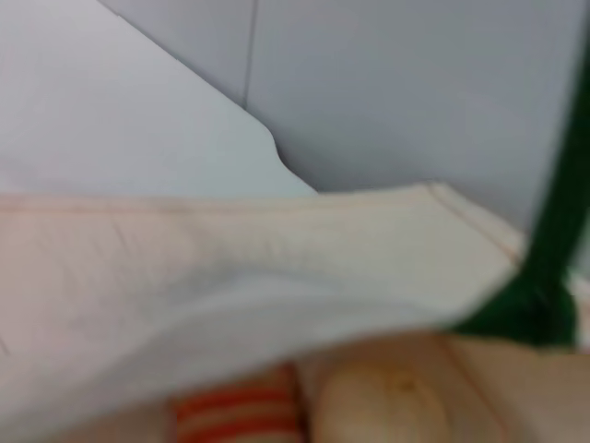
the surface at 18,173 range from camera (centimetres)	37.1
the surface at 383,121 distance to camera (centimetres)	40.1
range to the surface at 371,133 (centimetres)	41.3
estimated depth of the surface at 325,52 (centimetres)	41.4
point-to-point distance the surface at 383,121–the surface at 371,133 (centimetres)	1.5
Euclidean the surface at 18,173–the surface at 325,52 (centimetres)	22.9
